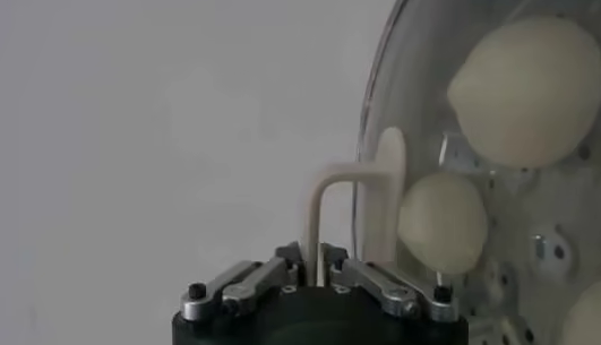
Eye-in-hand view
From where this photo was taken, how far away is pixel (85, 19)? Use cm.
40.5 cm
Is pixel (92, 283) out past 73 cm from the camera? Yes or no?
no
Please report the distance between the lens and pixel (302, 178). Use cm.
46.2 cm
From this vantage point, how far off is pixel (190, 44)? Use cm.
41.5 cm
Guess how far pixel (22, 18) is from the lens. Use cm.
40.2 cm
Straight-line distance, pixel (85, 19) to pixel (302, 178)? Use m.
0.308 m
